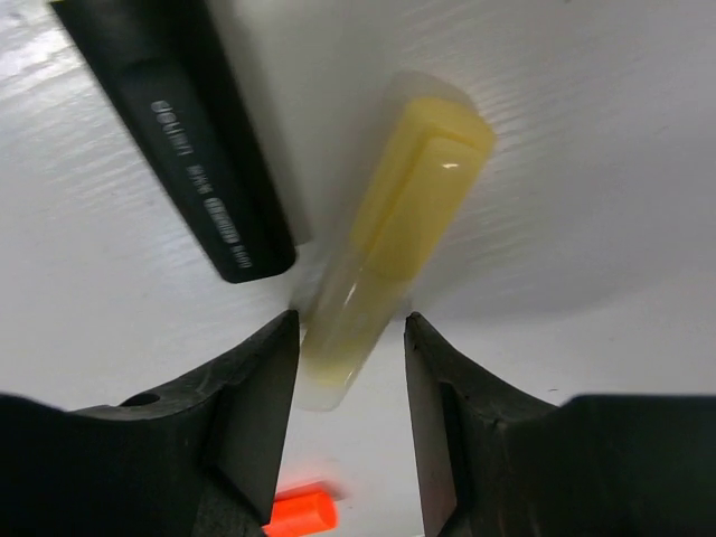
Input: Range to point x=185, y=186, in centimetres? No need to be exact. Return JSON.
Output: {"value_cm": 10}
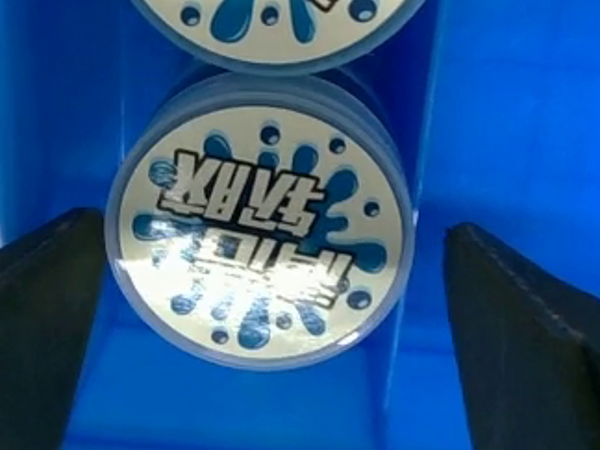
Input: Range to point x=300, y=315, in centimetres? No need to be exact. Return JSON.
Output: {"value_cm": 15}
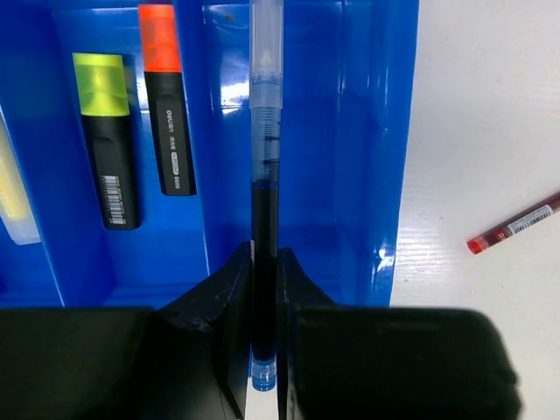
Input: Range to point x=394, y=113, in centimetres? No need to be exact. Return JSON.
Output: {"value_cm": 14}
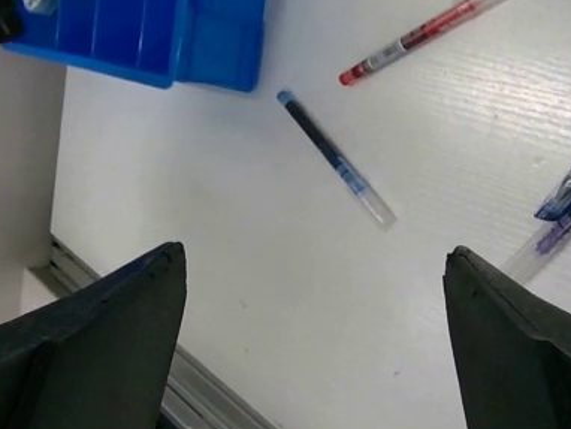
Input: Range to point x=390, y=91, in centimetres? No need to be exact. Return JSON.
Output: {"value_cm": 39}
